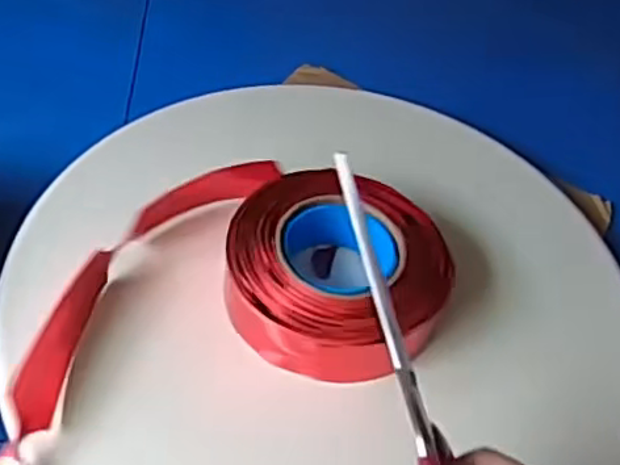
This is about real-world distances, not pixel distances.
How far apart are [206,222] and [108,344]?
0.10m

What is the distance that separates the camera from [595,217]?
622 mm

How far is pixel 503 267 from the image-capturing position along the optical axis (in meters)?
0.55

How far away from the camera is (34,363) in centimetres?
43.0

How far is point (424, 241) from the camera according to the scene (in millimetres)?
499

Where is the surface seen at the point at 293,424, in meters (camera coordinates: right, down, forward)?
(-0.010, 0.107, 0.448)

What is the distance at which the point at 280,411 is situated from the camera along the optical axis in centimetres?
45.4

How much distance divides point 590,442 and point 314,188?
222 mm

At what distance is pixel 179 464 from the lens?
43.5 cm

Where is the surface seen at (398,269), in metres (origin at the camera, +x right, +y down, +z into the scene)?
(0.053, 0.022, 0.483)

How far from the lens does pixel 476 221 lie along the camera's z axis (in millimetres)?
567

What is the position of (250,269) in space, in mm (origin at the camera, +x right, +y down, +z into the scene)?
(-37, 22, 473)

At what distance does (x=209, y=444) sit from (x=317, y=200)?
165mm

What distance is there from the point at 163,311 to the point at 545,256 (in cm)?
26.0

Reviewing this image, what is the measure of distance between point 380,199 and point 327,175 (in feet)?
0.13

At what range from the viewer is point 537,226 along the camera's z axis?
562 mm

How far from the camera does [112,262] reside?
0.50m

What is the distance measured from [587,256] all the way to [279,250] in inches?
8.71
